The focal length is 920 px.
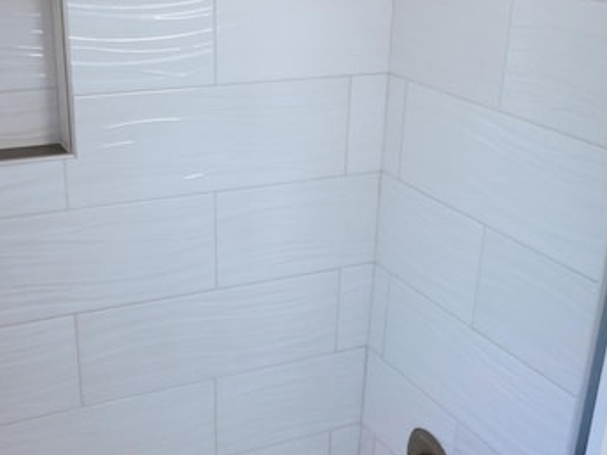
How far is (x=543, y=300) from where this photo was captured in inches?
67.2

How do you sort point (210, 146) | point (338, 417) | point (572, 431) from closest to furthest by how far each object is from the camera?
point (572, 431), point (210, 146), point (338, 417)

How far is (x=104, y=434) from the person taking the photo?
6.89ft

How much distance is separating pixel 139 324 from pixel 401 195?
671 millimetres

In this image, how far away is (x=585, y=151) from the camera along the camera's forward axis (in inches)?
62.0

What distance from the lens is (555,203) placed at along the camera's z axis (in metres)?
1.65

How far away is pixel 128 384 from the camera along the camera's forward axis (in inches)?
82.3

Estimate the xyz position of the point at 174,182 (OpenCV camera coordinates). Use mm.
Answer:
(-279, -95, 1986)

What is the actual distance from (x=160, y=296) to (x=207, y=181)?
0.92 feet

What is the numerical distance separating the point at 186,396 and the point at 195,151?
1.96 ft

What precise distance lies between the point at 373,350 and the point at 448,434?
0.37m

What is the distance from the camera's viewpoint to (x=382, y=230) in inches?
88.0

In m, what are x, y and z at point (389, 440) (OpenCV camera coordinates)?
(0.22, 0.55, 2.32)

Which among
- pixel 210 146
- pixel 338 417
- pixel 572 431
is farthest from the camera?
pixel 338 417

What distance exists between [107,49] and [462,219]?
0.79 meters

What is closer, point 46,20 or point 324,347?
point 46,20

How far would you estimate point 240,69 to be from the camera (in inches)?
77.7

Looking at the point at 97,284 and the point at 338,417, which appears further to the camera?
the point at 338,417

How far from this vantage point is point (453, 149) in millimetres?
1921

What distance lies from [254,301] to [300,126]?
1.40 feet

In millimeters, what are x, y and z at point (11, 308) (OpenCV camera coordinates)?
(-608, 170, 1900)

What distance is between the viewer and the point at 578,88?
158cm

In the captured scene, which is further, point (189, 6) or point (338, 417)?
point (338, 417)
